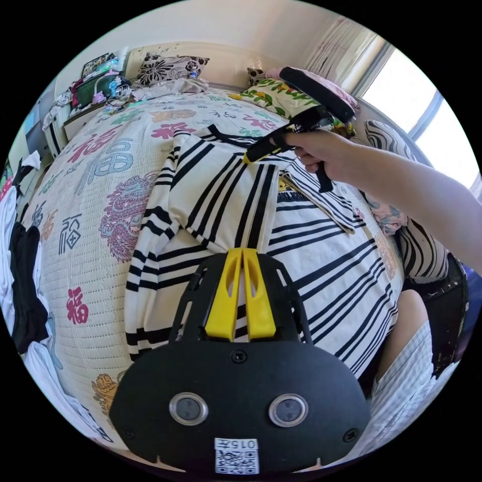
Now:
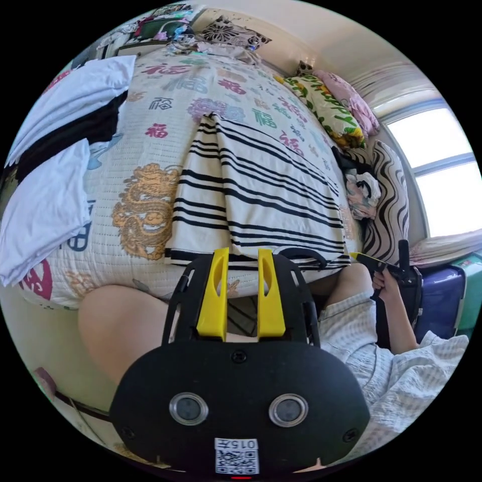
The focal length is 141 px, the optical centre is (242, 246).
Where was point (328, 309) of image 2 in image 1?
[380, 383]
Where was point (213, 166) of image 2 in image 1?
hidden
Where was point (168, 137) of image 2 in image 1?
[93, 316]
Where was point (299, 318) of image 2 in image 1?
on the gripper
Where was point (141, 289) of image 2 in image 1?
out of view
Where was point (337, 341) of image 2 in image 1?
out of view
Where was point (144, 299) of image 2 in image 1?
out of view
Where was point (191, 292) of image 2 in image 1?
on the gripper
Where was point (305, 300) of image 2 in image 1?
on the gripper
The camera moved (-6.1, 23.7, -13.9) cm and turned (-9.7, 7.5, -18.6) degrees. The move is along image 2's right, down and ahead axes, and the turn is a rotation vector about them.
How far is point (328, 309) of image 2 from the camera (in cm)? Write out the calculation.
Same point in image 1: (380, 383)
Lens distortion: too large to triangulate
Depth ~ 38.8 cm
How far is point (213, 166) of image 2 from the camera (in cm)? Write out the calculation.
Same point in image 1: hidden, so can't triangulate
Depth ~ 25.9 cm
